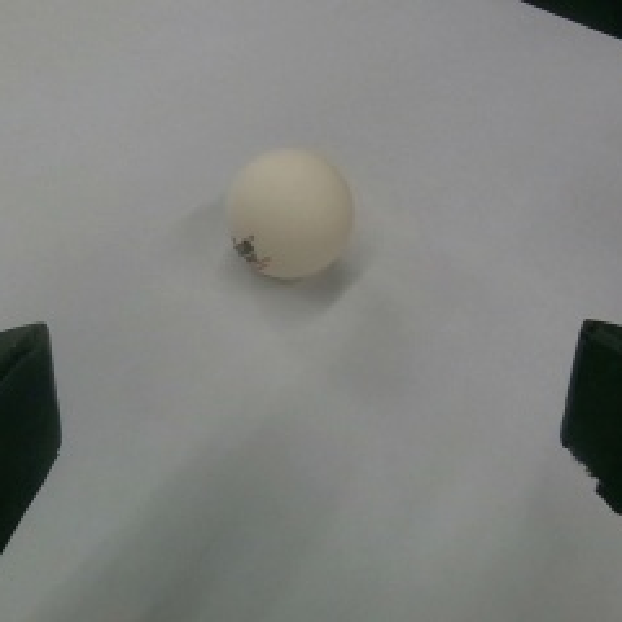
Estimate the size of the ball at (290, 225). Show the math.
Actual span ~ 3.9 cm
Opposite edges: (290, 149), (290, 281)
Apparent span = 281 - 149 = 132 px
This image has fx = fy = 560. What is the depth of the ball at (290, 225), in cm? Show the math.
Depth = focal length * actual span / apparent span = 560 * 3.9 / 132 = 16.5 cm
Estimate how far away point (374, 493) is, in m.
0.142
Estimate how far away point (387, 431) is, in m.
0.154
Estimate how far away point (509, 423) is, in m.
0.159
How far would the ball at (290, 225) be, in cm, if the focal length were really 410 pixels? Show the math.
Depth = focal length * actual span / apparent span = 410 * 3.9 / 132 = 12.1 cm
